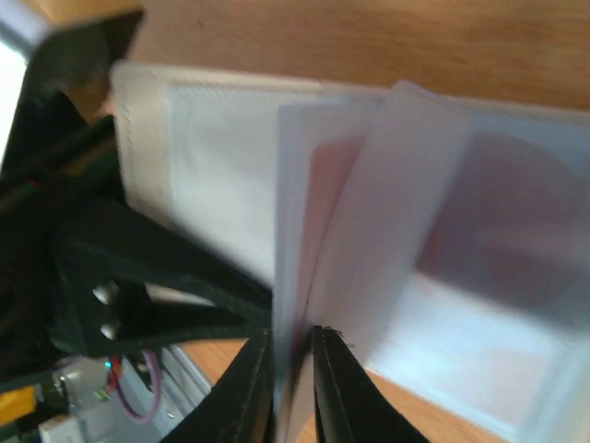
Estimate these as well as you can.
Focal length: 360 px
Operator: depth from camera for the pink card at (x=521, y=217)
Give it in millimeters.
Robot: ~104 mm.
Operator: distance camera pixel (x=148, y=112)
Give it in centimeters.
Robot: ~10 cm.
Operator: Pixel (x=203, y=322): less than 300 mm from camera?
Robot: Yes.
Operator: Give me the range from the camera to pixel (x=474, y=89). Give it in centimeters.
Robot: ~11 cm.
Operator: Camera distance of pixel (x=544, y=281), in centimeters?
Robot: ~10 cm.
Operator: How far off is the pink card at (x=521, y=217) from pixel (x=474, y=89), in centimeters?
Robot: ~4 cm.
